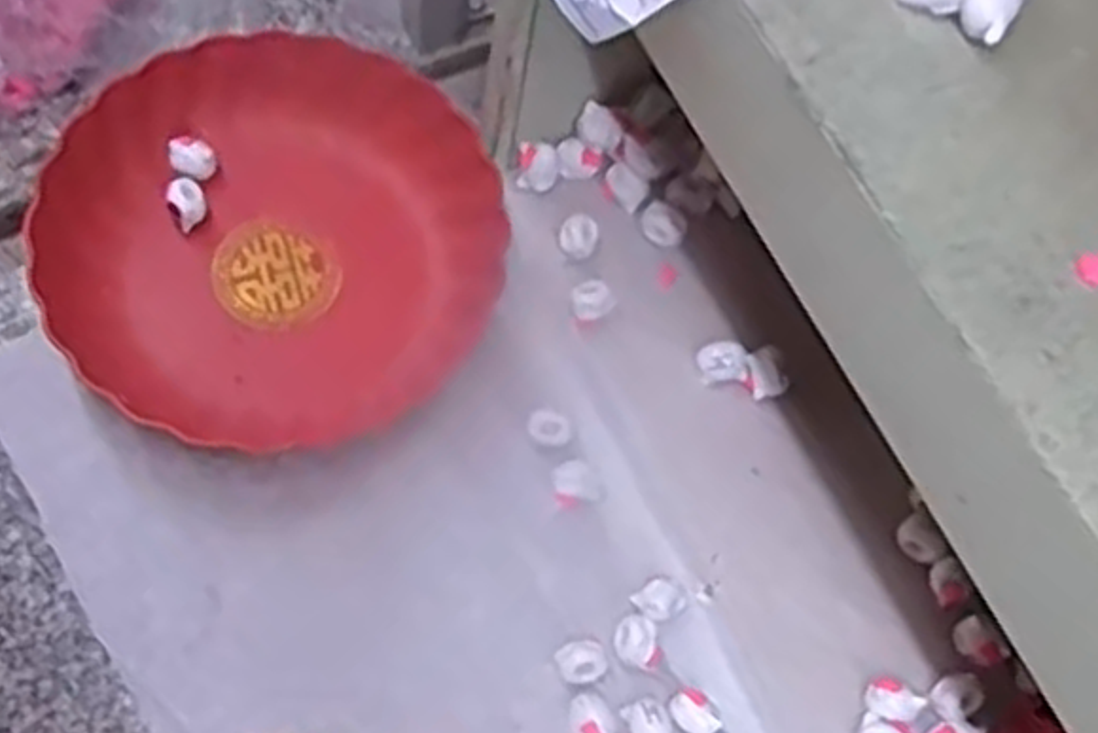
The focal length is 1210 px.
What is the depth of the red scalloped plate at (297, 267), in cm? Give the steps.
Endpoints: (24, 243), (509, 243)
Actual size: about 26.4 cm
Size in pixels = 509 - 24 = 485 px
Distance = focal length * actual size / size in pixels = 1210 * 26.4 / 485 = 65.9 cm
